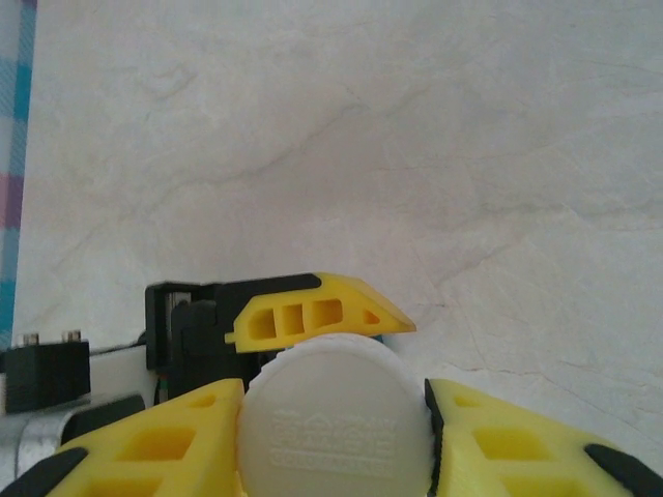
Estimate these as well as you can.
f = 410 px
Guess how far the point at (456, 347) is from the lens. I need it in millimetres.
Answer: 320 millimetres
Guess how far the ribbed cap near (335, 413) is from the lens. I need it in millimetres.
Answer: 77 millimetres
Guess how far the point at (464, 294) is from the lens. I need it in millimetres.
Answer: 317 millimetres
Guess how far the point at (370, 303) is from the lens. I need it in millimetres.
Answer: 140 millimetres
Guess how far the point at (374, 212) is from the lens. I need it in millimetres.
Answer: 350 millimetres
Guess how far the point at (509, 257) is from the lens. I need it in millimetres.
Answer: 302 millimetres
